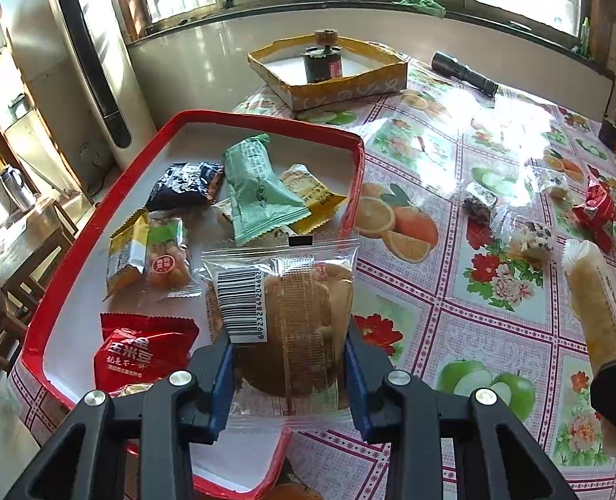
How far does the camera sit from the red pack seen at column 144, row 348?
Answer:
5.8 inches
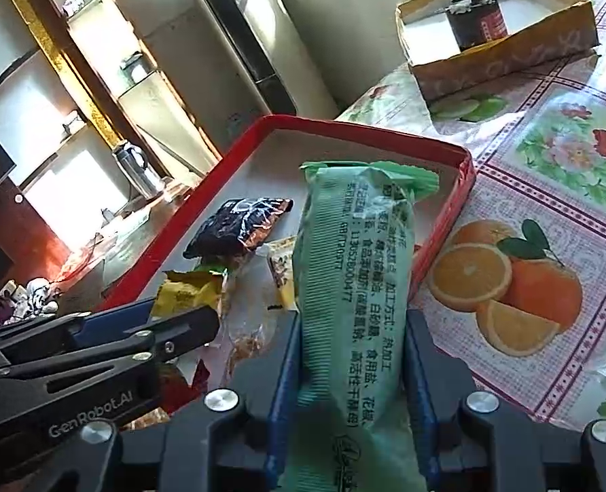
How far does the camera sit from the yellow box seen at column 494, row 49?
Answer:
11.4 inches
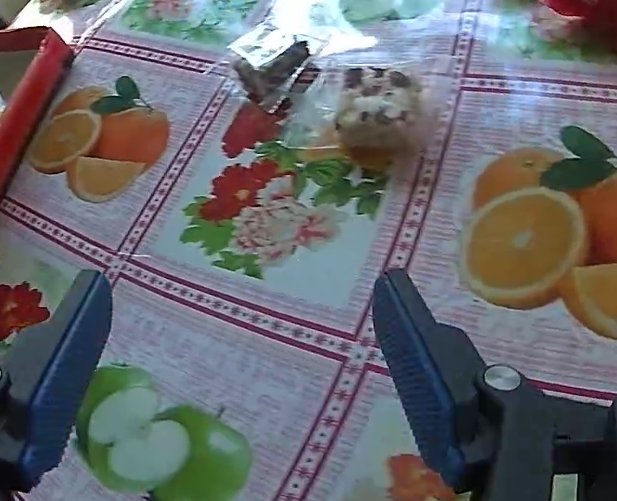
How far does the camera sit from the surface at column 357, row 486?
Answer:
5.6 inches
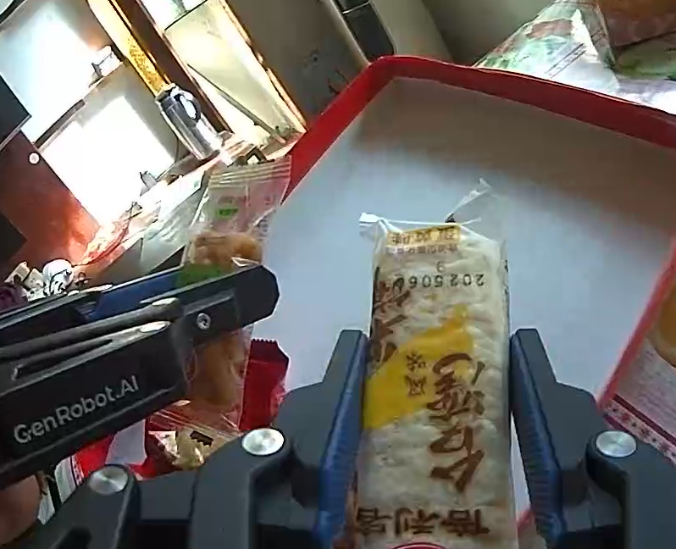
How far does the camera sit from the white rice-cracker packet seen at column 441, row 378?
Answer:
4.1 inches
